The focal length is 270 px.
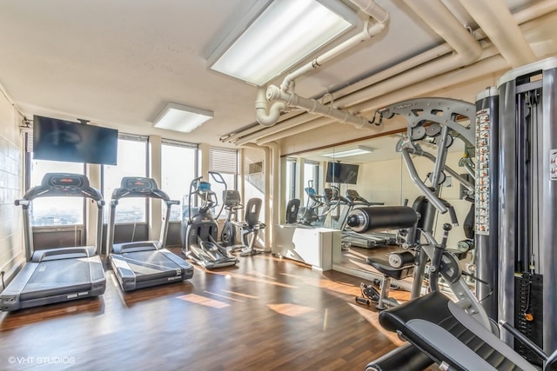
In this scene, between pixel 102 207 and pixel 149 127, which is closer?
pixel 102 207

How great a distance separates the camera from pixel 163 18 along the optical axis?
203 centimetres

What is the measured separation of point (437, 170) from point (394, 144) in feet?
7.56

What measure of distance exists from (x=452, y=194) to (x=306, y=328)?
2662mm

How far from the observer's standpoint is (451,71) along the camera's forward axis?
2576 millimetres

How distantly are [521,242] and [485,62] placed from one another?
1.60 metres

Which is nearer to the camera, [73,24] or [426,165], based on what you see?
[73,24]

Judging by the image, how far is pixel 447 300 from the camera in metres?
1.61

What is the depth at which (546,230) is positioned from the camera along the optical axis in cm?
156

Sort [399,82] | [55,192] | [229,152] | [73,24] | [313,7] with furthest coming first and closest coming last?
[229,152] > [55,192] > [399,82] > [73,24] > [313,7]

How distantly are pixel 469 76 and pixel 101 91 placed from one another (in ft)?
13.9

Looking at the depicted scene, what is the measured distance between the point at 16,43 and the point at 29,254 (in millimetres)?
3016

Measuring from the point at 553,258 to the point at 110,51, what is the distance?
146 inches

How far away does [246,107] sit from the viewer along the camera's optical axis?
4.07 metres

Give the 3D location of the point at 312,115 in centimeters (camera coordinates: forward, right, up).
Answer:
(383, 48, 99)

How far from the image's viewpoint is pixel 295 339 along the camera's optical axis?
2.36 metres

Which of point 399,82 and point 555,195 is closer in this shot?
point 555,195

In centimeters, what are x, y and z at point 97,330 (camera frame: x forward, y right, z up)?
(245, -165, -133)

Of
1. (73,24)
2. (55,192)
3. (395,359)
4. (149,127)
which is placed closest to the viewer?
(395,359)

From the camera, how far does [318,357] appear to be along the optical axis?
2111 millimetres

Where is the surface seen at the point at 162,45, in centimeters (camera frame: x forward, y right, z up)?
(240, -104, 125)

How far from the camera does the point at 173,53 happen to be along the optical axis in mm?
2529

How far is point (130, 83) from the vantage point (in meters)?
3.26
